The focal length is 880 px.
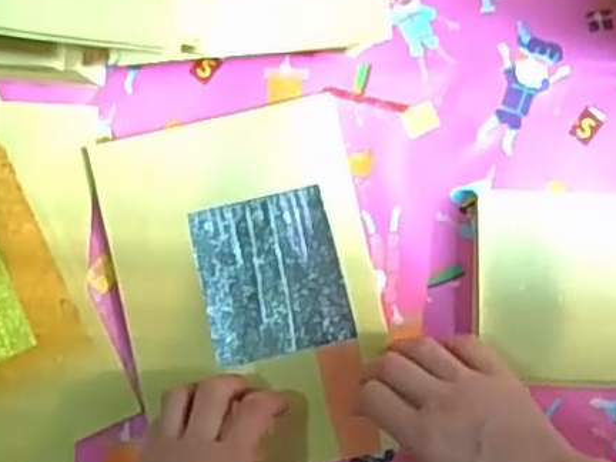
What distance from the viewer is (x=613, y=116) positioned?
0.568 metres

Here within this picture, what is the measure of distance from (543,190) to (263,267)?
18.8cm

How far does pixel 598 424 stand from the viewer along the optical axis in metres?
0.542

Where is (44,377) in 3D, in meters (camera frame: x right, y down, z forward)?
(-0.167, 0.093, 0.555)

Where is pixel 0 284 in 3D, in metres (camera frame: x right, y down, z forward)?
(-0.195, 0.034, 0.559)

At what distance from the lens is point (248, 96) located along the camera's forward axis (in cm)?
57.8

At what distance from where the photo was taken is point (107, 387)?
1.819 feet

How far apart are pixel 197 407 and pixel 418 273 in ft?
0.540

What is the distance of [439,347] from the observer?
1.633 feet

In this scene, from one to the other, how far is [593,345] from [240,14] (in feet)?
0.949

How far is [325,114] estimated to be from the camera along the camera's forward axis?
22.57 inches

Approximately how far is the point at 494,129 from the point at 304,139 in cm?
12.3

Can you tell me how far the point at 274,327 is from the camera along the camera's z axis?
55.2 centimetres

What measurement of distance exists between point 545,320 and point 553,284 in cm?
2.3

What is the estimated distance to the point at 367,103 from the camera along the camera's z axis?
1.880ft

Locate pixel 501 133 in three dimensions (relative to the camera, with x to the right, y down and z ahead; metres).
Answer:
(0.125, -0.063, 0.570)

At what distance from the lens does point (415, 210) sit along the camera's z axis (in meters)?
0.564

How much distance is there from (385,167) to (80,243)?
202 mm
